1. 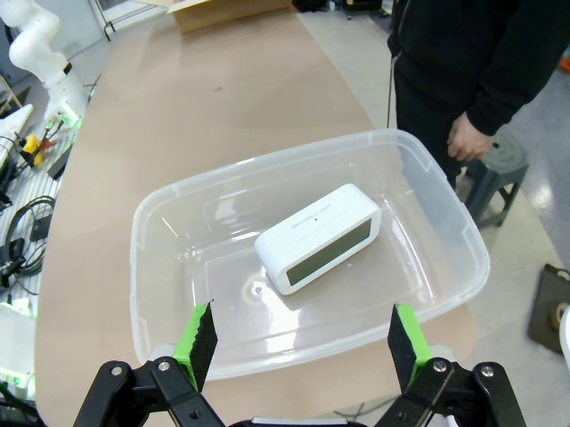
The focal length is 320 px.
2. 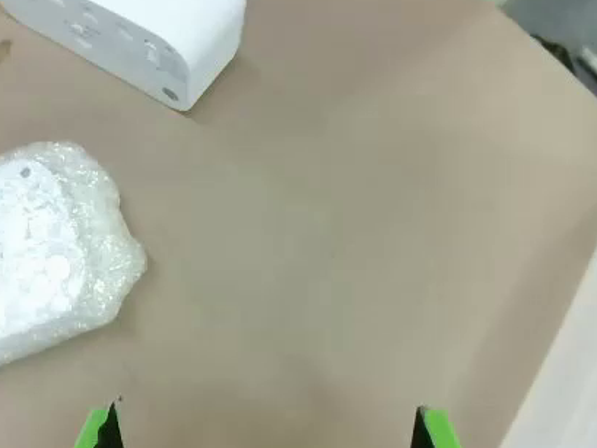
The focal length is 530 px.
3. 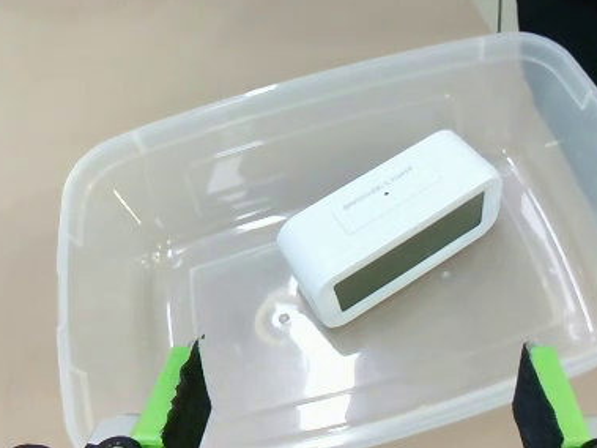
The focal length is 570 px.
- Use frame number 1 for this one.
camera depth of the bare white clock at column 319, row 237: 31.9 centimetres
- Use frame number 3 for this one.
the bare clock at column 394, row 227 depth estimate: 31.6 centimetres
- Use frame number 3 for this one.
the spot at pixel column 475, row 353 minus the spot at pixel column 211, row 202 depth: -5.8 centimetres
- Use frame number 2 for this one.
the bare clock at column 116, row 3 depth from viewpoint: 20.6 centimetres
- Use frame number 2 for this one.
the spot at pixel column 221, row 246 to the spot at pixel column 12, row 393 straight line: 12.7 centimetres
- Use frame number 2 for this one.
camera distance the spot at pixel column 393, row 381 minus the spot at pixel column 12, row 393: 4.2 centimetres
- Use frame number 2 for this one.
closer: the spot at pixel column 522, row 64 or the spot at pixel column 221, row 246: The spot at pixel column 221, row 246
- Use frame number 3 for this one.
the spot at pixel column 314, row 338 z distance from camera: 36.7 centimetres
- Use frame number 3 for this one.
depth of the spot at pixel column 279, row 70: 49.6 centimetres
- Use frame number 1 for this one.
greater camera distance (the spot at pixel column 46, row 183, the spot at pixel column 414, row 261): The spot at pixel column 46, row 183
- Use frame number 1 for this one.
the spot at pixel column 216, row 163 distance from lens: 49.6 centimetres
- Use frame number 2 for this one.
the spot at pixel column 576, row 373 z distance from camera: 23.3 centimetres
